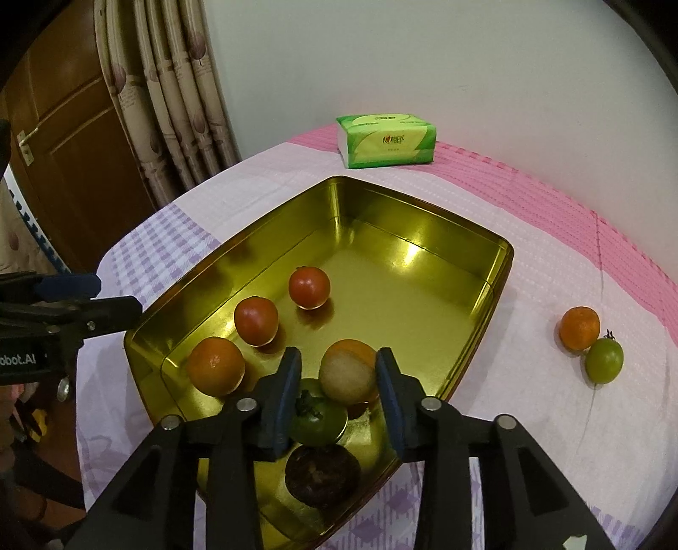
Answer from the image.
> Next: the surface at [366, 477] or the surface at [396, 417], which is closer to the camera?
the surface at [396, 417]
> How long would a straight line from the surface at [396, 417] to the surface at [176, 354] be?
approx. 0.183 m
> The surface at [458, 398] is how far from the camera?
approx. 0.145 m
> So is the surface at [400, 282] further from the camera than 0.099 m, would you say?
yes
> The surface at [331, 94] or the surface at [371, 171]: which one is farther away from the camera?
the surface at [331, 94]
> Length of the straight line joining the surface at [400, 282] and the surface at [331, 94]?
approx. 0.541 m
